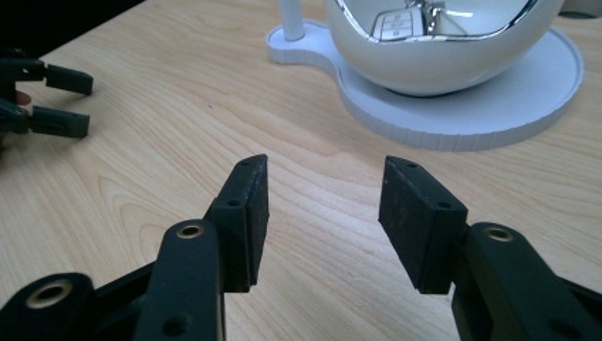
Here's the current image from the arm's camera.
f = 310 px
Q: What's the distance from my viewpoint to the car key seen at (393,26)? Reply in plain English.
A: Roughly 227 mm from the viewpoint.
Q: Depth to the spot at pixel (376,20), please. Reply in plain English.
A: I'd say 239 mm.
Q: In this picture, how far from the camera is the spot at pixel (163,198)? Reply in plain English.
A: Roughly 222 mm.
